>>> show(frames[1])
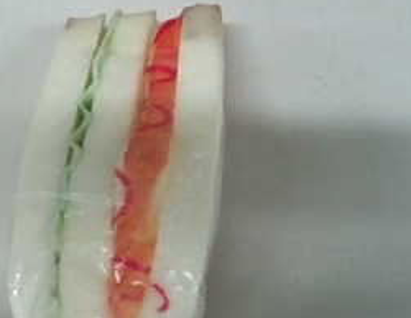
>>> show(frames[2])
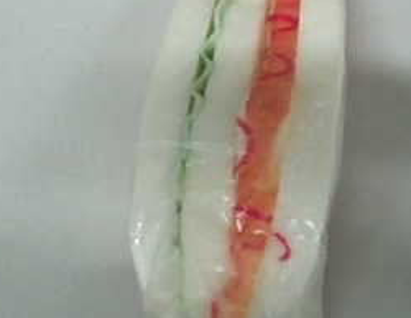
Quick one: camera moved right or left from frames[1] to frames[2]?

Left

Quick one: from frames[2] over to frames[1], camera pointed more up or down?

Up

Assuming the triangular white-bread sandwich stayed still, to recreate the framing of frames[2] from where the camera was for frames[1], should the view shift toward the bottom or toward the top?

Toward the bottom

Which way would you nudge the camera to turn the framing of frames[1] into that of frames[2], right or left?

Left

